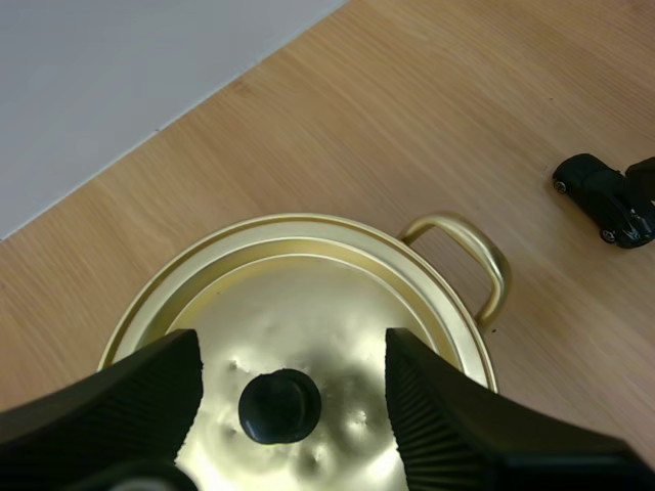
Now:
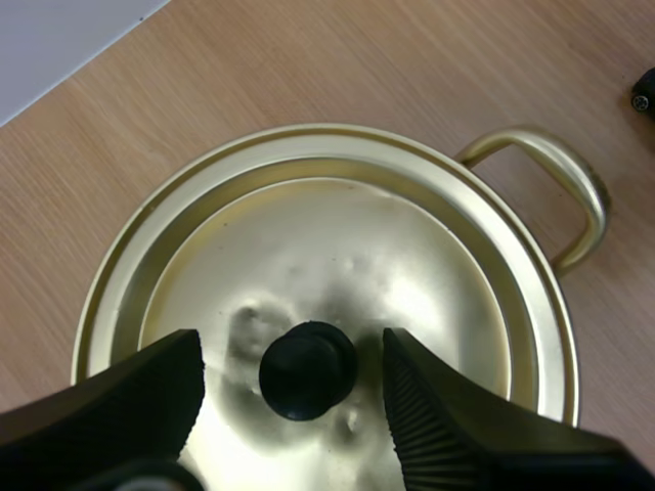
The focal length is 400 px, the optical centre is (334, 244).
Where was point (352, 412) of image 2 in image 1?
[317, 445]
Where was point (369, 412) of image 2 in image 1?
[332, 445]
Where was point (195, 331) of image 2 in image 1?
on the gripper
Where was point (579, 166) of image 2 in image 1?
[482, 242]
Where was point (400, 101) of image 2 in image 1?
[367, 190]
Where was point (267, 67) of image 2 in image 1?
[258, 165]
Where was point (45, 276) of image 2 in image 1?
[60, 344]
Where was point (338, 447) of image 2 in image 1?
[304, 477]
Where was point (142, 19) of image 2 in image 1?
[158, 131]
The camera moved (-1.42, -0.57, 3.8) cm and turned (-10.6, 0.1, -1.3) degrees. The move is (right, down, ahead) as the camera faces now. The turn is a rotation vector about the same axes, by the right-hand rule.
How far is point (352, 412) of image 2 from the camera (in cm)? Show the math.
In image 1: (317, 445)
Lens distortion: small
Corrected for the turn = (317, 445) rotated by (10.6, -0.1, 1.3) degrees = (314, 359)
Disparity in y = 359 − 412 = -53 px
Pixels from centre = 359 − 244 = 115 px
Depth = (focal length × move down − pixels from centre × move ahead) ÷ disparity = (400 × (-0.57) − 115 × 3.8) ÷ (-53) = (-228 − 437) ÷ (-53) = -665 ÷ (-53) = 12.5 cm
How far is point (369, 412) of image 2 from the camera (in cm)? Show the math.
In image 1: (332, 445)
Lens distortion: small
Corrected for the turn = (332, 445) rotated by (10.6, -0.1, 1.3) degrees = (328, 359)
Disparity in y = 359 − 412 = -53 px
Pixels from centre = 359 − 244 = 115 px
Depth = (focal length × move down − pixels from centre × move ahead) ÷ disparity = (400 × (-0.57) − 115 × 3.8) ÷ (-53) = (-228 − 437) ÷ (-53) = -665 ÷ (-53) = 12.5 cm
